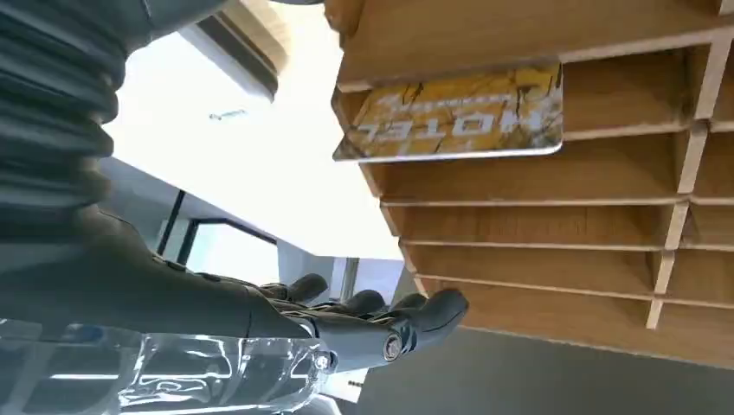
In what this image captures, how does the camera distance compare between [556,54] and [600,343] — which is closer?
[556,54]

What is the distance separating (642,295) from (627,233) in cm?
3.0

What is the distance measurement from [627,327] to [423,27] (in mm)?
156

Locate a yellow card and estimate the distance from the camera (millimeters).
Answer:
(451, 113), 95 millimeters

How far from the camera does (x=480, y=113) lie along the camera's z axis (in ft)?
0.30

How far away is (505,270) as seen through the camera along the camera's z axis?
17.2 cm

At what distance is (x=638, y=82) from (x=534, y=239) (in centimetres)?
6.5

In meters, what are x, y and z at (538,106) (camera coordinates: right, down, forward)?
(0.040, -0.024, 0.086)

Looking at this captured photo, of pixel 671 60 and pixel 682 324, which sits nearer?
pixel 671 60

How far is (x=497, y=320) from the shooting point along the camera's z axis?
19.2 centimetres

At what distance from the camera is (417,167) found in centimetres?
16.1

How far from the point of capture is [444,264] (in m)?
0.19

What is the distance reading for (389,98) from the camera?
0.11 m

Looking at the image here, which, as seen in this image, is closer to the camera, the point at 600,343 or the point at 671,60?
the point at 671,60

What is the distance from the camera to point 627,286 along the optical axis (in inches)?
5.88

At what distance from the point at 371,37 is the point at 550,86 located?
6.4 centimetres

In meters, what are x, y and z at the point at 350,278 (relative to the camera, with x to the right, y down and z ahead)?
(-0.091, 0.378, 2.085)

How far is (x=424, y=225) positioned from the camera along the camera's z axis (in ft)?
0.57
